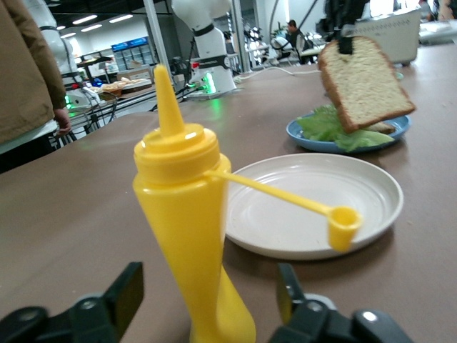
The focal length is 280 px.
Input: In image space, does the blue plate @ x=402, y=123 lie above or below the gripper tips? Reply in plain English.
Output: In the photo, the blue plate @ x=402, y=123 is above the gripper tips.
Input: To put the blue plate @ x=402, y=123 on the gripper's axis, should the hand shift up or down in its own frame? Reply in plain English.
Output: The gripper should go up.
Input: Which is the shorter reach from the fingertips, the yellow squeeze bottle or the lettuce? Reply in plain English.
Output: the yellow squeeze bottle
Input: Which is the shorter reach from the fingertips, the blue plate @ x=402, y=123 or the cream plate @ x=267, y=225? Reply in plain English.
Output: the cream plate
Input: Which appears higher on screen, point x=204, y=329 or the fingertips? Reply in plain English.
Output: The fingertips are higher in the photo.
